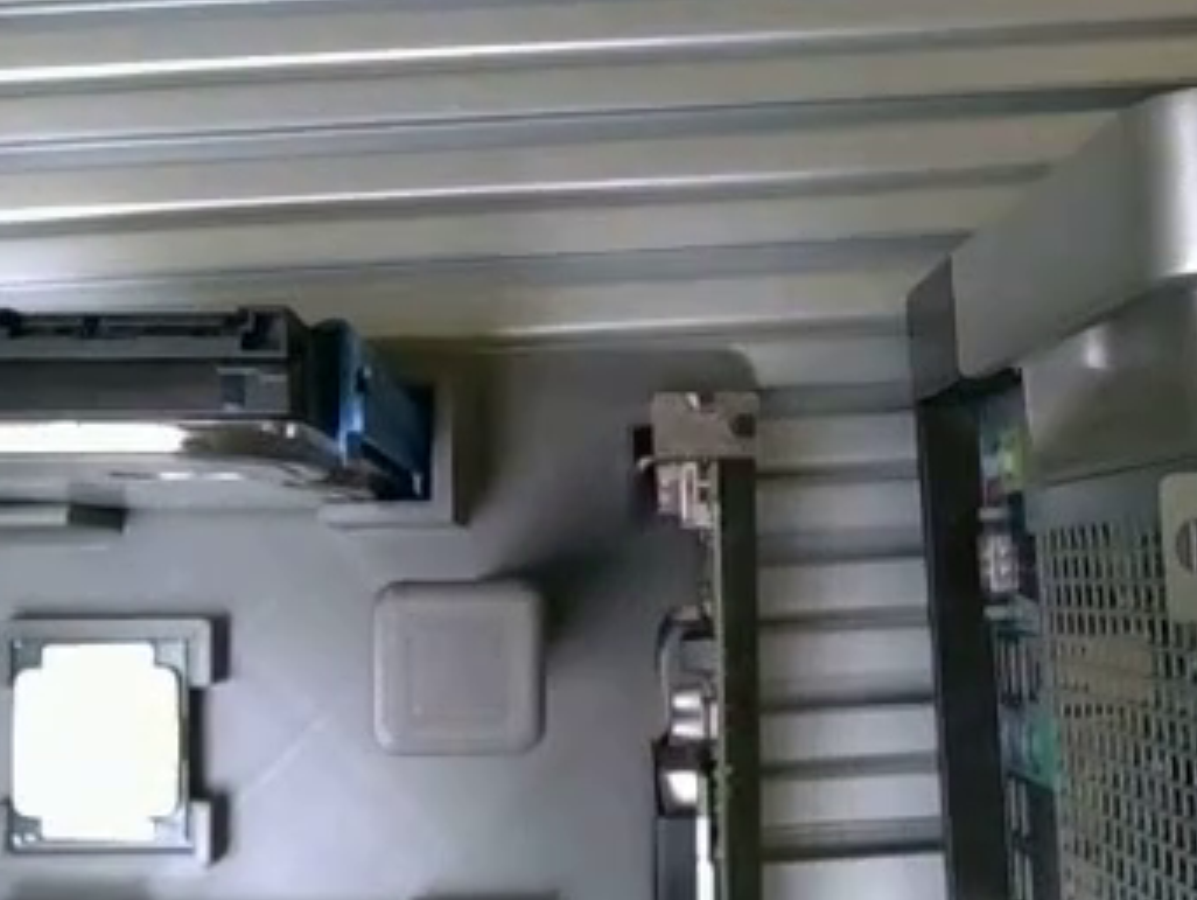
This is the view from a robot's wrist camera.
[request] Does a 2.8 centimeters opening suffice to grasp the square silver processor chip at [99, 709] across its width? Return a boolean.
[reply] False
[request] Please tell me the depth of the square silver processor chip at [99, 709] as seen from the camera. I need it in cm.
[reply] 35.5
